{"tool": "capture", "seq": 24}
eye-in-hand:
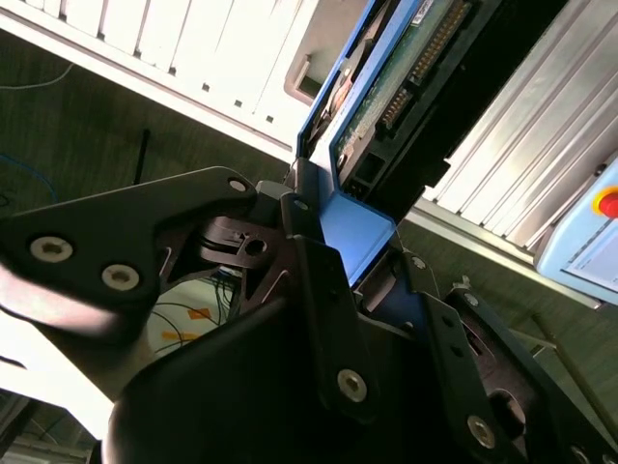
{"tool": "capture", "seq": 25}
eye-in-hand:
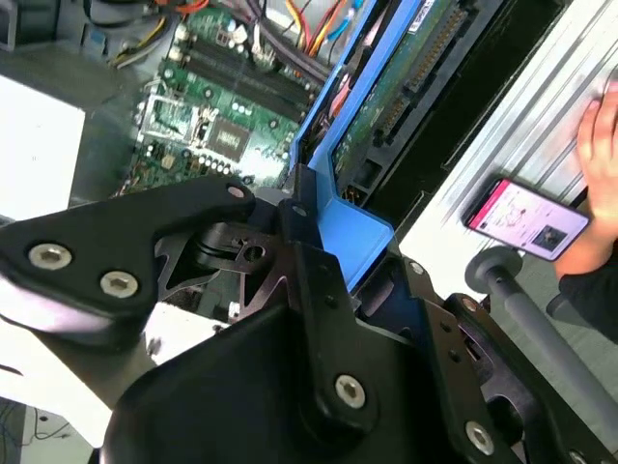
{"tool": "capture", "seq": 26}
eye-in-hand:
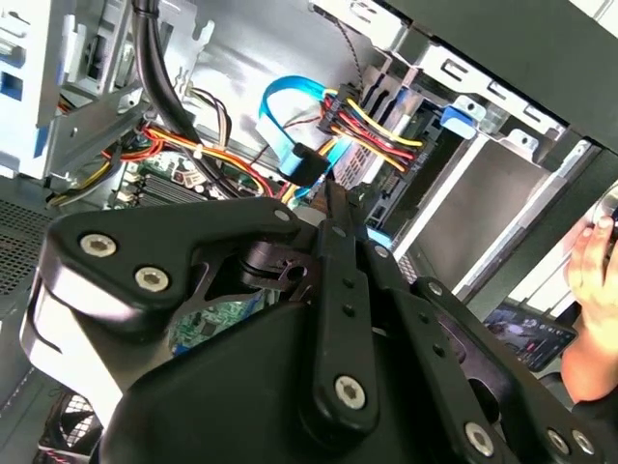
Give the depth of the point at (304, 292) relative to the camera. Approx. 3.9 inches
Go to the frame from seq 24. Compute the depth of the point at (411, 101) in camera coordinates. Approx. 4.6 inches
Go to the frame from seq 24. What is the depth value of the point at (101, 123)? Approx. 50.9 inches
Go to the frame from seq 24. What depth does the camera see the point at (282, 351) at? Approx. 2.9 inches
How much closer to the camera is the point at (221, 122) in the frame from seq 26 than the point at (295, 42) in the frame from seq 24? 5.1 inches
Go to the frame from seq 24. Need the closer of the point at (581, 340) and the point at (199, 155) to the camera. The point at (199, 155)
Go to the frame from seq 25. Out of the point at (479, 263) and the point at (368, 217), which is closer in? The point at (368, 217)
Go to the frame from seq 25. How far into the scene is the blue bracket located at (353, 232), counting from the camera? Approx. 5.0 inches
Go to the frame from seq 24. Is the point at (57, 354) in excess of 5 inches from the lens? No
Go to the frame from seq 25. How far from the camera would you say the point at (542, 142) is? Approx. 17.9 inches
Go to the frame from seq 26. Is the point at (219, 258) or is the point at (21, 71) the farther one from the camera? The point at (21, 71)
